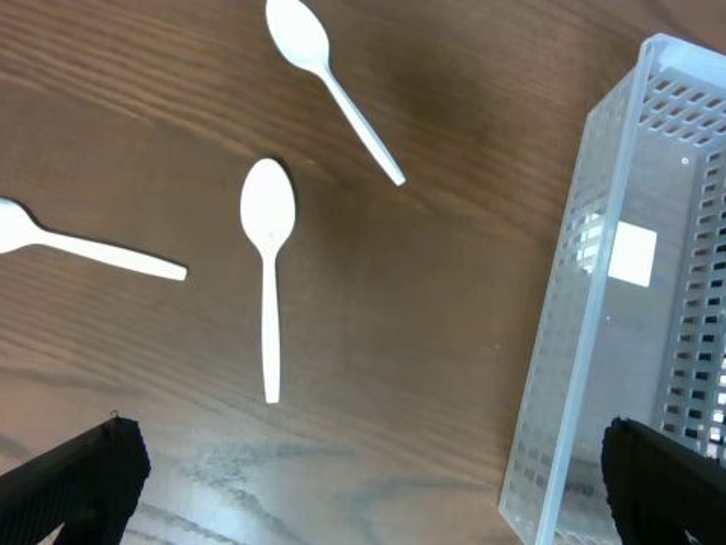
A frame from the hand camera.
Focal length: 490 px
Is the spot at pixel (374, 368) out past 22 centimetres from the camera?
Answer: Yes
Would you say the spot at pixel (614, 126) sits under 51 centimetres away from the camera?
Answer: Yes
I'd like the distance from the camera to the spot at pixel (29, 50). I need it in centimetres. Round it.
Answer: About 35 centimetres
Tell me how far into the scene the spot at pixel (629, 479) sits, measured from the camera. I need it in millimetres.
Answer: About 86 millimetres
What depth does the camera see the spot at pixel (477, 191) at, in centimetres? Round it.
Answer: About 38 centimetres
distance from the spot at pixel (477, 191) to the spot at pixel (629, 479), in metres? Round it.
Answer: About 0.31 metres
